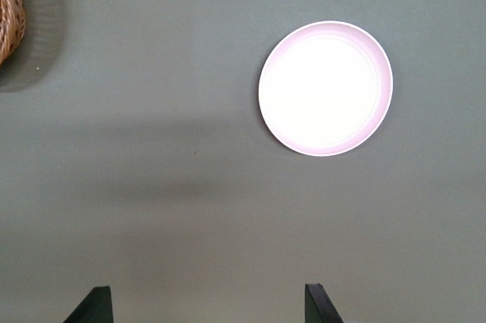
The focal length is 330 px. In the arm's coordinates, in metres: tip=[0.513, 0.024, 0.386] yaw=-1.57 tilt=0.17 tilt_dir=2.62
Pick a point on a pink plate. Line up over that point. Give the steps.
Pink plate: pixel (325, 88)
Spot straight below the gripper: (241, 146)
Gap right in the image ~ 0.130 m
Gap up in the image ~ 0.093 m
Image right, in the arm's axes = (cos(yaw), sin(yaw)) = (cos(-1.57), sin(-1.57)) = (0.001, -1.000)
Image up, in the arm's axes = (-sin(yaw), cos(yaw)) = (1.000, 0.001)
Move = gap right * image right + gap up * image up = 0.130 * (0.001, -1.000) + 0.093 * (1.000, 0.001) = (0.093, -0.130) m
New position = tip + move = (0.513, 0.024) + (0.093, -0.130) = (0.606, -0.106) m
Length of the move = sqrt(0.093**2 + (-0.130)**2) = 0.160 m
Already lined up (within 0.02 m)? 0.160 >= 0.02, so no
